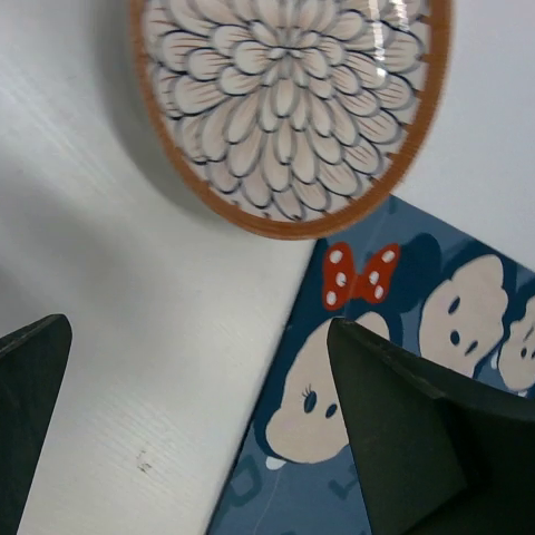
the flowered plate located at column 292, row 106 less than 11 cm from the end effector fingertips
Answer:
No.
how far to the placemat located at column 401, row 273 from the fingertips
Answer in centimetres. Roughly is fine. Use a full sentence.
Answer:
The gap from the gripper tips to the placemat located at column 401, row 273 is around 26 cm.
